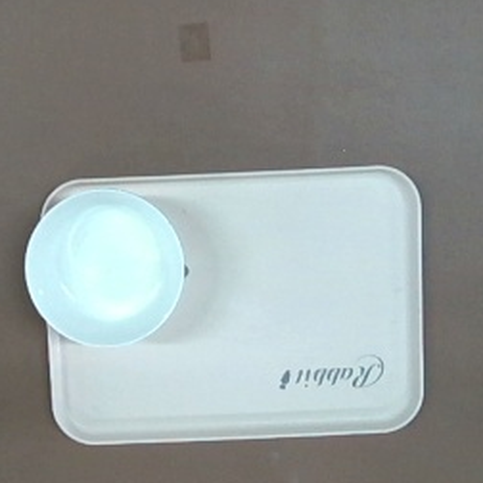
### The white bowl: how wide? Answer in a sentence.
The real-world width of the white bowl is close to 12.1 centimetres.

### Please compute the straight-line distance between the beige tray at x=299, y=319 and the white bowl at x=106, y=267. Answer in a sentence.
A straight line from the beige tray to the white bowl would be 16.4 centimetres long.

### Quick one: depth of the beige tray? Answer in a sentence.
Measured from the camera, the beige tray is 60.9 centimetres away.

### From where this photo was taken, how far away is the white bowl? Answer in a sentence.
The depth of the white bowl is 59.1 centimetres.

